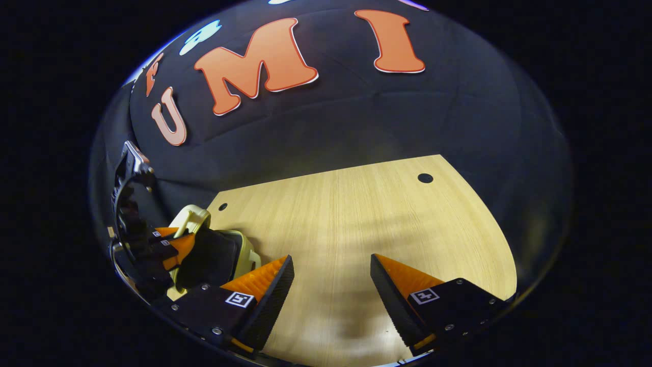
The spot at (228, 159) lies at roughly 22.3 in from the camera.
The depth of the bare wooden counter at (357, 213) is 17.3 in.
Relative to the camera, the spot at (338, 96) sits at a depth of 15.4 in.
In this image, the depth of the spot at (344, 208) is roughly 18.5 in.
